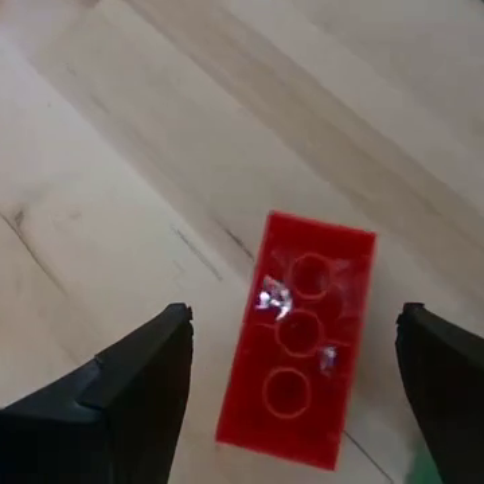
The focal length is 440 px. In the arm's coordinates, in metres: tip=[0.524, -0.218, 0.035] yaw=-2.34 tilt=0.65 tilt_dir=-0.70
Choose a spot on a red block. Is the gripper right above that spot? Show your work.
Red block: at (296, 351)
Going straight down, the gripper lands at: (295, 326)
Offset right in the image ≈ 0.000 m
Offset up in the image ≈ -0.007 m
Image right, in the arm's axes = (cos(yaw), sin(yaw)) = (cos(-2.34), sin(-2.34)) = (-0.696, -0.718)
Image up, in the arm's axes = (-sin(yaw), cos(yaw)) = (0.718, -0.696)
Move = offset right × image right + offset up × image up = 0.000 × (-0.696, -0.718) + (-0.007) × (0.718, -0.696) = (-0.005, 0.005) m
New position = tip + move = (0.524, -0.218) + (-0.005, 0.005) = (0.519, -0.213) m
Distance to move = √((-0.005)² + 0.005²) = 0.007 m
Lined up (within 0.02 m)? 0.007 < 0.02, so yes
